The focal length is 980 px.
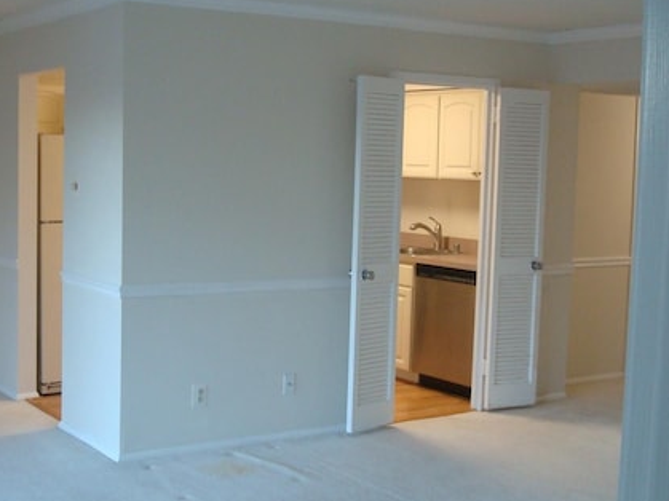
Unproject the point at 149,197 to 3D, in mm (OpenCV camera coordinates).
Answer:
(-924, -267, 4845)

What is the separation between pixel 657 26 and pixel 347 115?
15.3 feet

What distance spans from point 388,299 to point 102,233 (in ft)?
5.57

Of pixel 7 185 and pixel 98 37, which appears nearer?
pixel 98 37

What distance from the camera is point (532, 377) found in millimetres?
6334

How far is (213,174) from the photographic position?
5.03 m

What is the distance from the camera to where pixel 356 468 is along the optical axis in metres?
4.91

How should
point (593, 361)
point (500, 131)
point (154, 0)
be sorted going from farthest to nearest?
point (593, 361)
point (500, 131)
point (154, 0)

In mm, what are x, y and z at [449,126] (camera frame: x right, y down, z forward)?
(774, -836, 6696)

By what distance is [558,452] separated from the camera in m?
5.34

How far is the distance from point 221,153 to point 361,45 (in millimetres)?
1074

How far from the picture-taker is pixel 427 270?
676cm

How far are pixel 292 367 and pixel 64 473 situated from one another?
1.37 m

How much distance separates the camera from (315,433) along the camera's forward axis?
5492 millimetres

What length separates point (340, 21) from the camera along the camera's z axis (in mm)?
5386

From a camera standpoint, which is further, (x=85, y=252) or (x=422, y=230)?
(x=422, y=230)

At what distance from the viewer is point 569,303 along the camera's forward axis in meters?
6.67

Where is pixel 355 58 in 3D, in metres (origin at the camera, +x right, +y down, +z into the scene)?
(0.11, -1.07, 5.48)

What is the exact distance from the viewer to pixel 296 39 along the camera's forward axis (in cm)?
525

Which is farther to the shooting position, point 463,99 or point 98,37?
point 463,99

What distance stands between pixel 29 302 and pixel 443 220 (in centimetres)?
305

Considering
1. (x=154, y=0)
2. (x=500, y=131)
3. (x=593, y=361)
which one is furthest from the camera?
(x=593, y=361)

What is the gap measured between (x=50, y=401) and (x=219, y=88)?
2393mm
